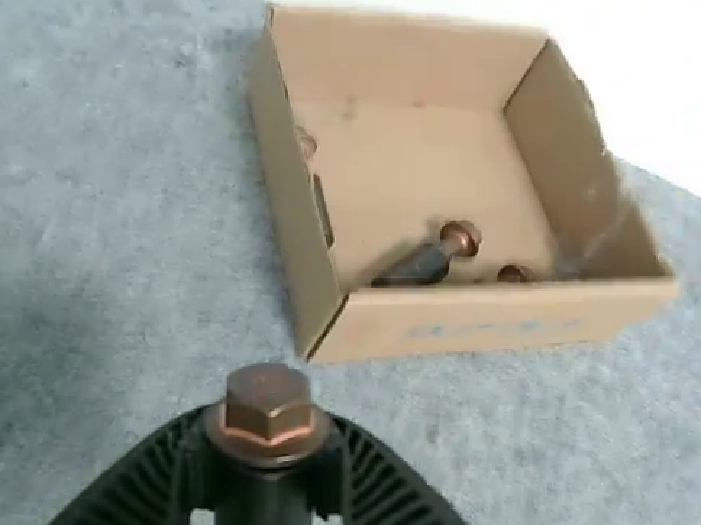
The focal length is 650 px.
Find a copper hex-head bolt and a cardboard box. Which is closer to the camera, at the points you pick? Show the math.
Copper hex-head bolt: pixel (267, 423), depth ~ 10.8 cm
Cardboard box: pixel (401, 125), depth ~ 35.5 cm
Comparison: 10.8 < 35.5
Answer: copper hex-head bolt
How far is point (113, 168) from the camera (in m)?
0.289
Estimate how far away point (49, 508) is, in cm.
21.4
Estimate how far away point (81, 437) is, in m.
0.228
